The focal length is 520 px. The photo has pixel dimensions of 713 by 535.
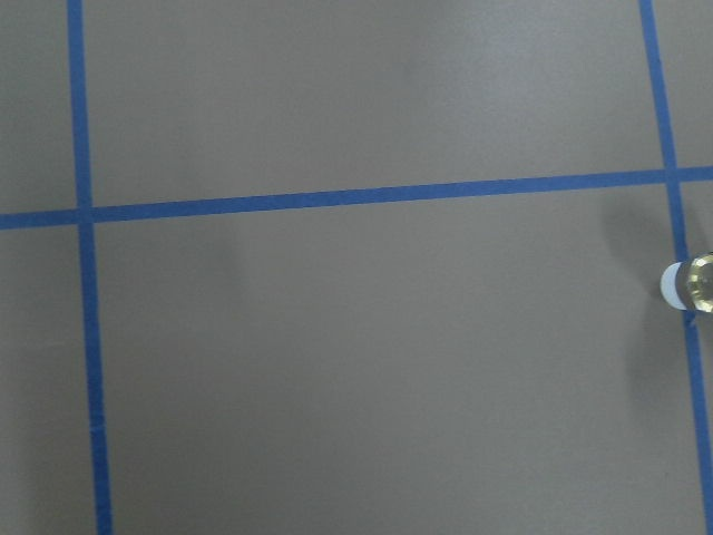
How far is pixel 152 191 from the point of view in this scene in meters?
0.344

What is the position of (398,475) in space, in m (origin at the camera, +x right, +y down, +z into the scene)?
(0.028, 0.137, 0.345)

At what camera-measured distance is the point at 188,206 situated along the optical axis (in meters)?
0.346

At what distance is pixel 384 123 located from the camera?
356mm

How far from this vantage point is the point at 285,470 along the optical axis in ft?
1.119

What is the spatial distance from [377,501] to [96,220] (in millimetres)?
263

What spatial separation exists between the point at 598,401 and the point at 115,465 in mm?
325

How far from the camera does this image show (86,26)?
0.347 metres

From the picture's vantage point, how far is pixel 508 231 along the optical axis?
14.05 inches

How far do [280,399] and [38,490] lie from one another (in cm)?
16.5

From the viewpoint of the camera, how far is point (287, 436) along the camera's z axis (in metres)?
0.342

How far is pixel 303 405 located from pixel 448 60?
0.256 meters

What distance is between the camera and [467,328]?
35.2 cm

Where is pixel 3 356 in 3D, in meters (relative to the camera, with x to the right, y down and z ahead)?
(-0.229, 0.056, 0.334)

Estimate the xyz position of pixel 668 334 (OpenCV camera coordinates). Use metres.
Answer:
(0.218, 0.046, 0.359)

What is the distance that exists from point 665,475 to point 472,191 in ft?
0.775

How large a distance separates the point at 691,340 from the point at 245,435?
31.3 cm

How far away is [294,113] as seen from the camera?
35.2 cm
